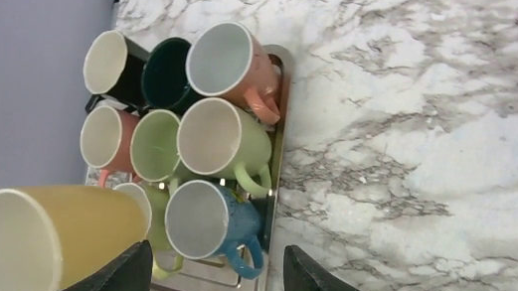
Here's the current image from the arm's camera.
> Which way along the image's horizontal axis does the yellow mug at 36,231 need to go to meet the blue mug at 211,220? Reply with left or right.
right
> Getting the yellow mug at 36,231 to the metal tray at 206,288 means moving it which way on screen, right or left?
right
> When the light green mug at 222,142 is moved to the yellow mug at 36,231, does it go right or left in the photo?
left
> With respect to the picture, does the light green mug at 222,142 head down or up to reach the metal tray at 206,288?
down
> Starting from the light green mug at 222,142, which way in the image do you go to reach the yellow mug at 36,231: up or down?
down
> To get to the yellow mug at 36,231, which way along the depth axis does the light green mug at 222,142 move, closer to the camera or farther from it?
closer
> relative to the blue mug at 211,220, is the light green mug at 222,142 down or up in the photo
up
> If the yellow mug at 36,231 stays put, does the metal tray at 206,288 need a nudge closer to the camera or farther from the camera to meet it?
closer
